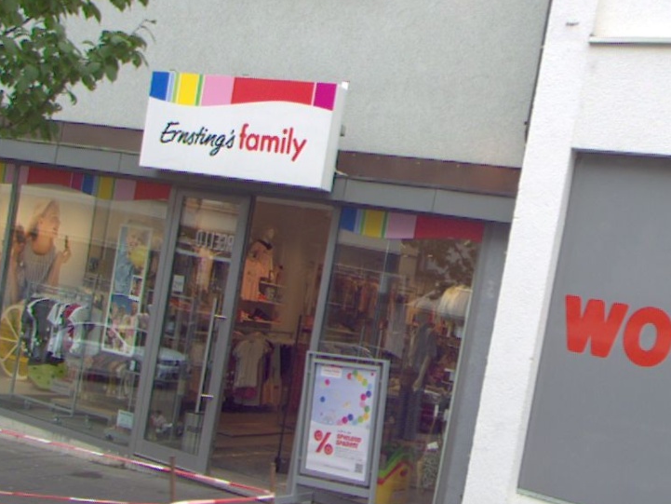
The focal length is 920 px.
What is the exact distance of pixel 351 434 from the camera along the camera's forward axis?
284 inches

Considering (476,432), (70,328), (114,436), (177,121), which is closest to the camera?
(476,432)

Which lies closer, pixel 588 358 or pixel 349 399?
pixel 588 358

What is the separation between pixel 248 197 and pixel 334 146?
117cm

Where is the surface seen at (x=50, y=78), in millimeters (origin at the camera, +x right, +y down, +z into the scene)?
(-1324, -763, 4672)

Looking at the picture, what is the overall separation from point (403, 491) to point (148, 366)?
2.65 m

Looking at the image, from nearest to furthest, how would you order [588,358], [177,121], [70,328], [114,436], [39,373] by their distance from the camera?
[588,358]
[177,121]
[114,436]
[70,328]
[39,373]

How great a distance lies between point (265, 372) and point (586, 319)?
571 centimetres

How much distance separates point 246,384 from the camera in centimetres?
1088

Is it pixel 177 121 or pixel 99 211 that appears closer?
pixel 177 121

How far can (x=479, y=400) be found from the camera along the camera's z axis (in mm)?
6907

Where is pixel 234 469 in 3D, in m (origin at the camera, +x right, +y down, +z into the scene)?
(-1.00, 2.07, 9.08)

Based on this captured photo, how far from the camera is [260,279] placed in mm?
13020

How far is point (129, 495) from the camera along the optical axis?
772 cm

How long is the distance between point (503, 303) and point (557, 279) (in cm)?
43

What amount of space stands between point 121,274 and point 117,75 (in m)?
5.30

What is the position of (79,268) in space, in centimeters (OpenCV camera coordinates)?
(-298, 23, 1130)

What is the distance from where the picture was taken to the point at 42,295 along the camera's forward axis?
1150cm

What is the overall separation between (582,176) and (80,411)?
630 cm

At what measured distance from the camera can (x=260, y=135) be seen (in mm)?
7868

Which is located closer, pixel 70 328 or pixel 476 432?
pixel 476 432

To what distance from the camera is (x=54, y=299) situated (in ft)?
34.9

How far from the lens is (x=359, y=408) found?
23.7 ft
